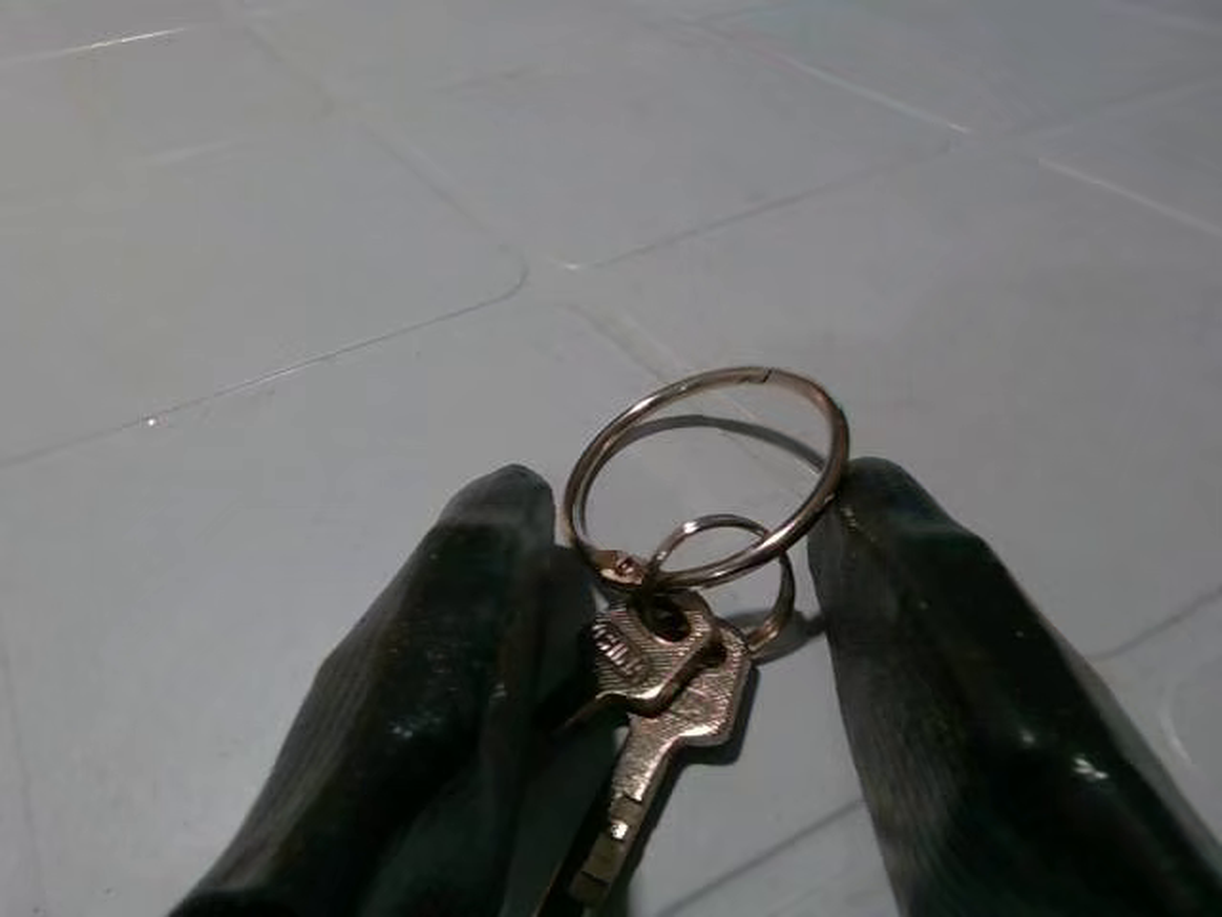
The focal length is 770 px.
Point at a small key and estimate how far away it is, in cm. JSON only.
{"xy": [642, 667], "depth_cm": 9.0}
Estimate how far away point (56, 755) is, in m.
0.093
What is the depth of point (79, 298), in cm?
16.0
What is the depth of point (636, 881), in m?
0.084
